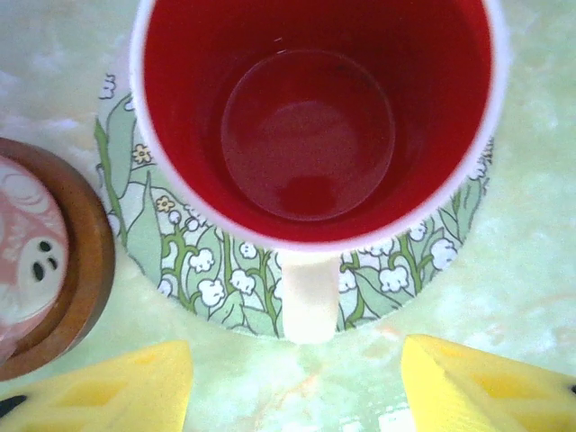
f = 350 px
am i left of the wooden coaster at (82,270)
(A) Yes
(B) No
B

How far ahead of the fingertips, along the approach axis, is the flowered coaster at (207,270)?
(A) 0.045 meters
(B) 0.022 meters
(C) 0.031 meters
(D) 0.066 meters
D

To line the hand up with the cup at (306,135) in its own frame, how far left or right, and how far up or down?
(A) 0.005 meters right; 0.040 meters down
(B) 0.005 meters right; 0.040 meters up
B

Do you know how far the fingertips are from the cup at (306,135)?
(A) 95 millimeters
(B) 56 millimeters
A

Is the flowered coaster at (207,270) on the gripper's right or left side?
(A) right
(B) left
B

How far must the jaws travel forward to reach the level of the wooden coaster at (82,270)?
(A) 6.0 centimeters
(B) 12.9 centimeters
A

